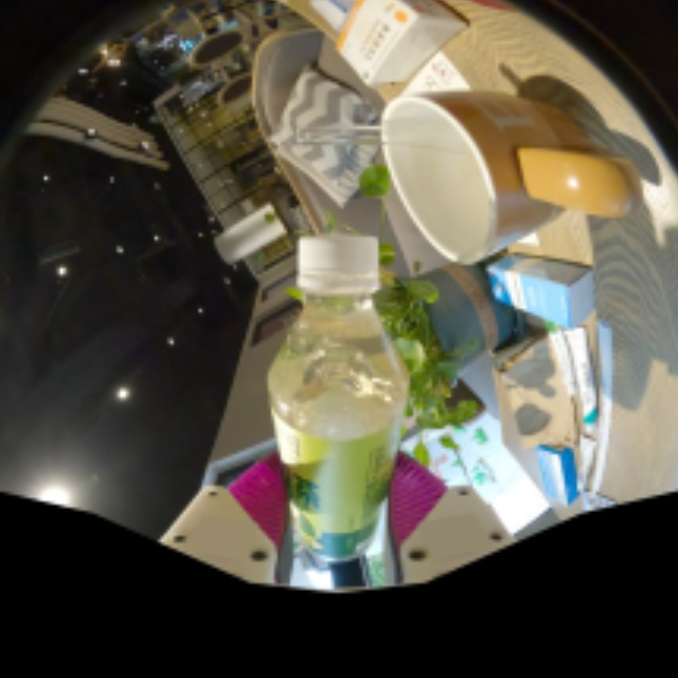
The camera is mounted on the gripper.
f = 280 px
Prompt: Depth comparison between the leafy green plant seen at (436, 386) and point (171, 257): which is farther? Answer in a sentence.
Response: Between the leafy green plant seen at (436, 386) and point (171, 257), the object deeper in the scene is point (171, 257).

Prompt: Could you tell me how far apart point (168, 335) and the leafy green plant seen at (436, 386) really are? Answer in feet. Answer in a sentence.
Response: distance from point (168, 335) to the leafy green plant seen at (436, 386) is roughly 11.7ft

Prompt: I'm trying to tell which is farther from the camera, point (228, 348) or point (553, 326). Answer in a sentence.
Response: From the camera's viewpoint, the farther of point (228, 348) and point (553, 326) is point (228, 348).

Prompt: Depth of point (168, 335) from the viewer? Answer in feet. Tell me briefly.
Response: The depth of point (168, 335) is 9.9ft.

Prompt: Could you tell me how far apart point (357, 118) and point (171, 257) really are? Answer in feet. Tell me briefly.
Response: From point (357, 118) to point (171, 257) it is 13.6ft.

